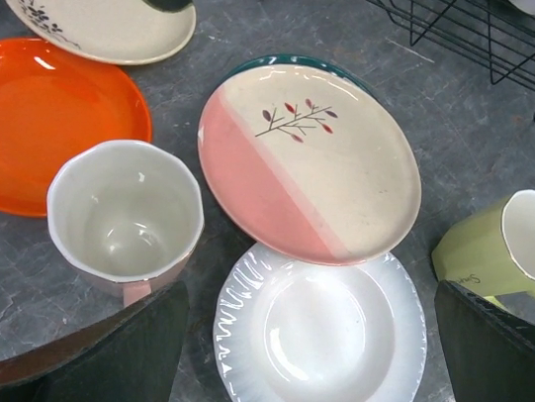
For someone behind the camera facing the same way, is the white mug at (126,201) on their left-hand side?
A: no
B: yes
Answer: B
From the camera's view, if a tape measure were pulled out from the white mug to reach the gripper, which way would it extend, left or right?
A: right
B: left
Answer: A
